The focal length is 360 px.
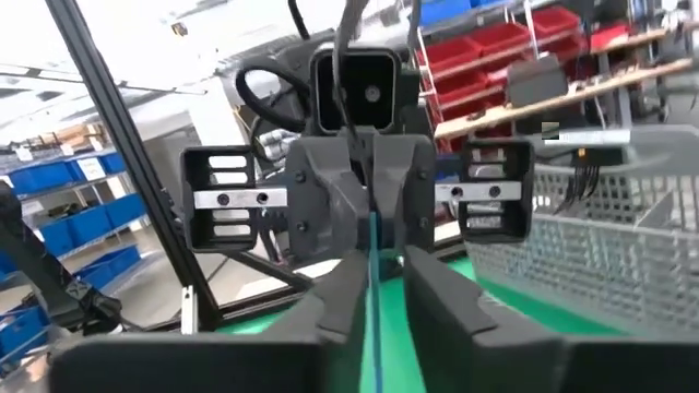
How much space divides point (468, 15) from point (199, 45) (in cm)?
322.4

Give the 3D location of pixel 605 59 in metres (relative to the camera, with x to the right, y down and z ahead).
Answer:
(2.581, -1.410, 3.545)

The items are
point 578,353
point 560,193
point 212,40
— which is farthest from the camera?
point 212,40

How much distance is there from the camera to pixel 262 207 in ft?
0.611

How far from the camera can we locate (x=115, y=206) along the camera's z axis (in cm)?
370.0

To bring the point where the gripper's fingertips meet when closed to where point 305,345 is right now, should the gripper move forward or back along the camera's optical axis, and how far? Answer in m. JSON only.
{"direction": "back", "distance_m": 0.075}

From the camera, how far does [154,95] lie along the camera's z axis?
4.593 meters

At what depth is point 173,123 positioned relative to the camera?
15.330 ft

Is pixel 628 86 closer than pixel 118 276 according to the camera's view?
Yes

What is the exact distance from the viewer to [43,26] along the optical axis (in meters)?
3.234

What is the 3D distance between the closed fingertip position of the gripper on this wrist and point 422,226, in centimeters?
6.6

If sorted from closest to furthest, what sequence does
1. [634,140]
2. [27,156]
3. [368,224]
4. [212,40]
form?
[368,224] → [634,140] → [27,156] → [212,40]

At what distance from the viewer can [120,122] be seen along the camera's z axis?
603mm

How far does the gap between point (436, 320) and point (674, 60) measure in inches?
156.61

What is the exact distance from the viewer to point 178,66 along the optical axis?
14.562 feet

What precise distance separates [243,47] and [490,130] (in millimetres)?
3210

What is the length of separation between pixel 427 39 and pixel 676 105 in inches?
96.54

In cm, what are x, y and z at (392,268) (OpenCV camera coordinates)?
(7.9, 13.1, 66.6)

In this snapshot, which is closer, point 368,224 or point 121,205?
point 368,224

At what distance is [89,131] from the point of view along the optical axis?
149.71 inches

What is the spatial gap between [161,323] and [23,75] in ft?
13.398

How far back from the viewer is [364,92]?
0.202m

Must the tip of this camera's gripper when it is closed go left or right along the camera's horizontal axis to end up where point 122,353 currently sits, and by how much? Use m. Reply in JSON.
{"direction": "left", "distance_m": 0.033}

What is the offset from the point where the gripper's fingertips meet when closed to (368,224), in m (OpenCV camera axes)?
(-0.005, -0.010, 0.009)

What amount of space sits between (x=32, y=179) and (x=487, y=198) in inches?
156.65

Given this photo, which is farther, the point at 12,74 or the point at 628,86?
the point at 12,74

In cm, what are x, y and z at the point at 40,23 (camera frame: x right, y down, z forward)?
(-283.0, -160.0, 320.4)
